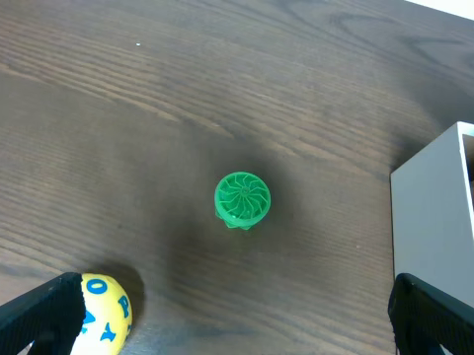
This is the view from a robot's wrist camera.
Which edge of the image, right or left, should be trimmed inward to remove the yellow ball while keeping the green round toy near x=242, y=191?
Left.
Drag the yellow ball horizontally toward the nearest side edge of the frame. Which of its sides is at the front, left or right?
Left.
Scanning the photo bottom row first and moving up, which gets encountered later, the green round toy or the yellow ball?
The green round toy.
